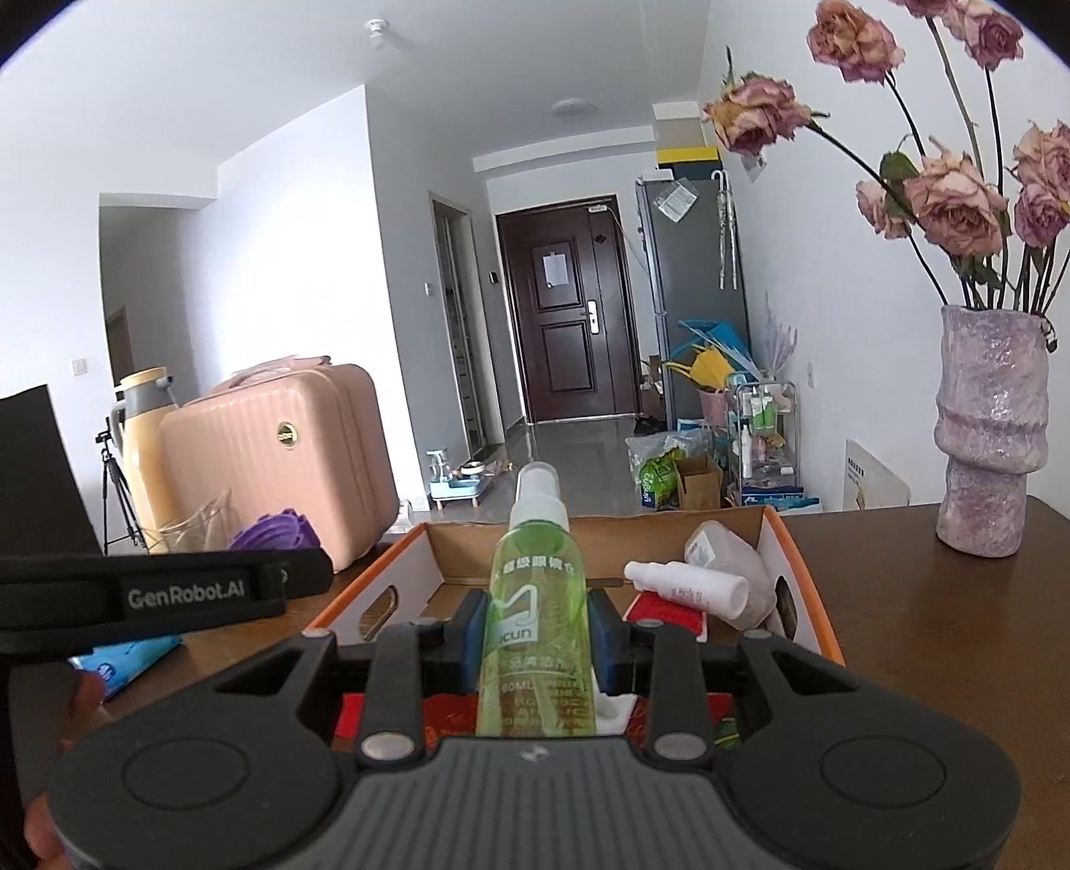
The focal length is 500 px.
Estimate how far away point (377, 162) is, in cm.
241.8
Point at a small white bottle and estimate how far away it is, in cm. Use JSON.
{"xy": [689, 586], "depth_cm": 31.3}
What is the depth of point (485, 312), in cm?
405.9
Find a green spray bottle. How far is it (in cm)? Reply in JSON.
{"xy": [539, 603], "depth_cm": 12.4}
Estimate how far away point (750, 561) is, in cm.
35.3
